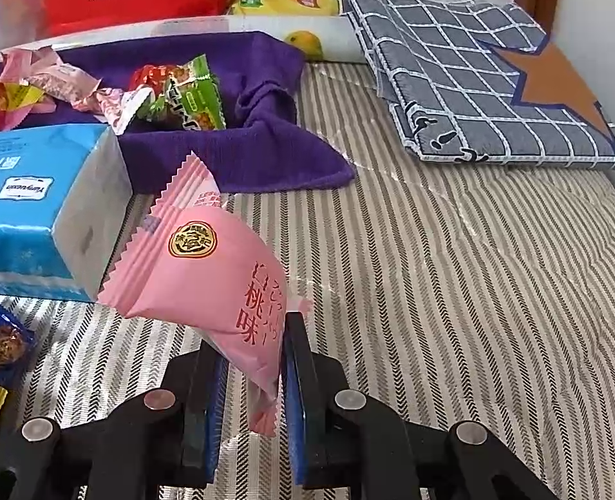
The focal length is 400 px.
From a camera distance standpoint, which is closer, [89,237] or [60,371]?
[60,371]

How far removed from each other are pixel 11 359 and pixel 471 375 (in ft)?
0.67

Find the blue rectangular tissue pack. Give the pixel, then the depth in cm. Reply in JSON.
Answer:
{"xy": [2, 210], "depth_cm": 13.3}

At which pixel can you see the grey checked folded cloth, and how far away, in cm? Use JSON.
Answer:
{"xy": [473, 75], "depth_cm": 32.8}

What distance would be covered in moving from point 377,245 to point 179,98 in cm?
15.7

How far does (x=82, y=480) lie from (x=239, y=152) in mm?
191

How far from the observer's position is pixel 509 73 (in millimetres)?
345

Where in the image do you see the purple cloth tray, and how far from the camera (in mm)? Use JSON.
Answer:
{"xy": [273, 145], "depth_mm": 225}

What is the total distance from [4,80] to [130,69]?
13.2 cm

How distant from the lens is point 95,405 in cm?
13.8

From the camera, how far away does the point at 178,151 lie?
214 mm

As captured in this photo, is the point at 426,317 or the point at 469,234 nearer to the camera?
the point at 426,317

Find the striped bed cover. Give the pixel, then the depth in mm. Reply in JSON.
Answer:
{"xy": [473, 300], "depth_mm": 194}

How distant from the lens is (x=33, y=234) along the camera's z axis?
0.13 metres

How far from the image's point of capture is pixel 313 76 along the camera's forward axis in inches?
14.48

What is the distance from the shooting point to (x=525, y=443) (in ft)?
0.46

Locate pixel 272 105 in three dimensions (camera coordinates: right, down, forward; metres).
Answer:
(-0.021, -0.092, 0.241)

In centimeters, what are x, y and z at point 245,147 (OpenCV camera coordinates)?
(-3.5, -5.8, 21.8)

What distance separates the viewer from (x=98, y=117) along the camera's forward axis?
11.13 inches

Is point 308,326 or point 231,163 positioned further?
point 231,163

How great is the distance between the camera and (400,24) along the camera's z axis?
347 mm
